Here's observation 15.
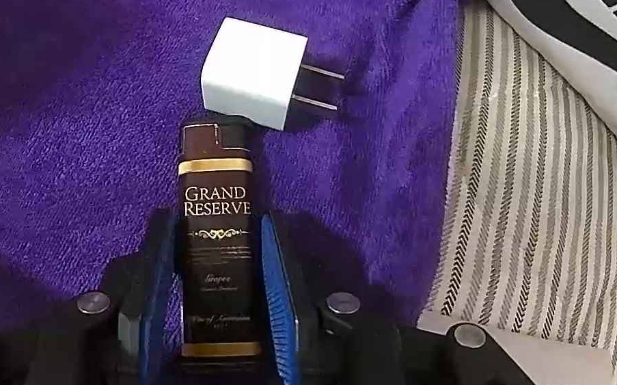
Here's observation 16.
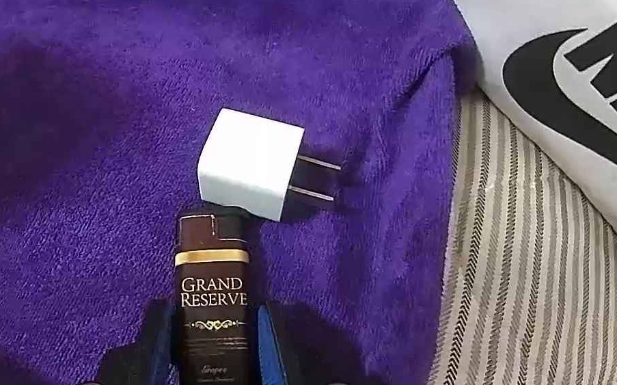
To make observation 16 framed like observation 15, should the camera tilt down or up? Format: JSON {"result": "down"}
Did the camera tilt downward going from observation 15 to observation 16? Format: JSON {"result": "no"}
